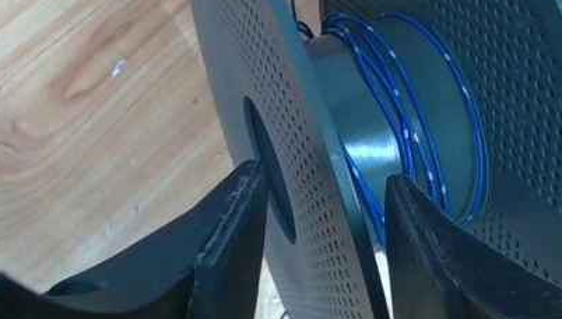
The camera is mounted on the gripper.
the spot at pixel (348, 4) z distance from camera ... 0.208 meters
more remote of the spot at pixel (165, 90) and the spot at pixel (424, 238) ... The spot at pixel (165, 90)
more distant: the spot at pixel (485, 270) or the spot at pixel (148, 65) ... The spot at pixel (148, 65)
